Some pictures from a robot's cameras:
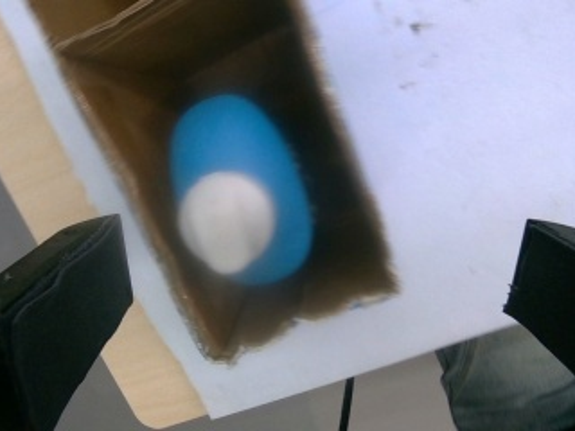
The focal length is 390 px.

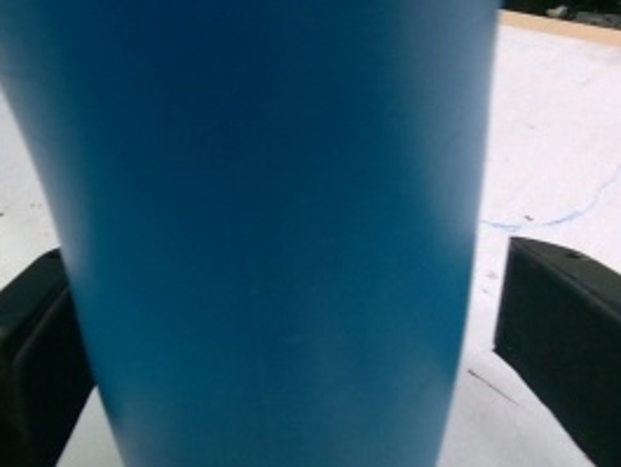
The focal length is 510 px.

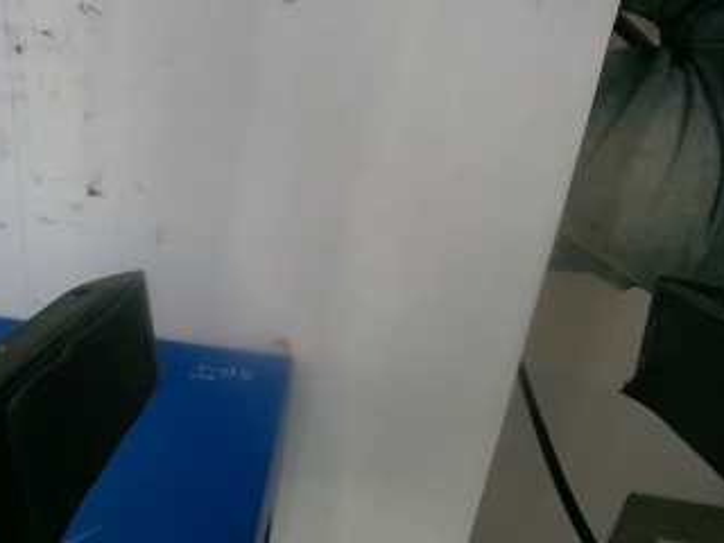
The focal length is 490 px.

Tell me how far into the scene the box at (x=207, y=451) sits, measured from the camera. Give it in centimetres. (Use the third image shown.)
21.1
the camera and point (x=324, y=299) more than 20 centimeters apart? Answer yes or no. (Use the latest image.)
Yes
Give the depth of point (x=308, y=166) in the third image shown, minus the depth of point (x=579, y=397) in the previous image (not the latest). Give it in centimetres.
17.9
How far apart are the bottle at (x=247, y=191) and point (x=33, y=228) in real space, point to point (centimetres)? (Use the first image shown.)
34.0
